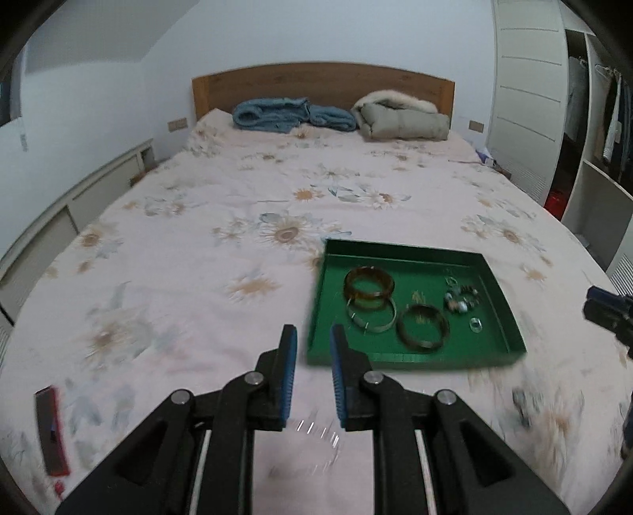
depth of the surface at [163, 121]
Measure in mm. 1357 mm
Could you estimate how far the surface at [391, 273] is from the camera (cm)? 39 cm
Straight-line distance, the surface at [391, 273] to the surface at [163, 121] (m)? 1.97 m
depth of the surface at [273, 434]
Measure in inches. 8 in
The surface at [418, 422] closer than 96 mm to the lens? yes
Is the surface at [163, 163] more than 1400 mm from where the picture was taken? no
